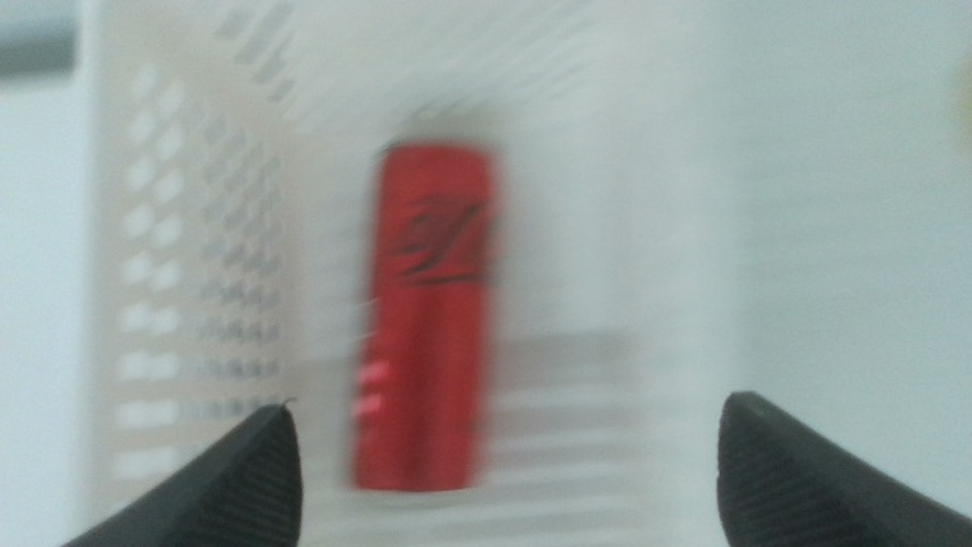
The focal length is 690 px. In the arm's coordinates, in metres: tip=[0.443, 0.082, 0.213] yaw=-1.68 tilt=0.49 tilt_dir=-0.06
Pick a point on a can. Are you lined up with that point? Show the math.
Can: pixel (430, 310)
Spot straight below the gripper: (511, 398)
Gap right in the picture ≈ -0.028 m
Gap up in the picture ≈ 0.035 m
Picture right, in the arm's axes = (cos(yaw), sin(yaw)) = (cos(-1.68), sin(-1.68)) = (-0.109, -0.994)
Picture up, in the arm's axes = (-sin(yaw), cos(yaw)) = (0.994, -0.109)
Move = gap right × picture right + gap up × picture up = -0.028 × (-0.109, -0.994) + 0.035 × (0.994, -0.109) = (0.038, 0.024) m
Target = tip + move = (0.443, 0.082) + (0.038, 0.024) = (0.481, 0.106) m
Length of the move = √(0.038² + 0.024²) = 0.045 m
Lined up (within 0.02 m)? 0.045 ≥ 0.02, so no
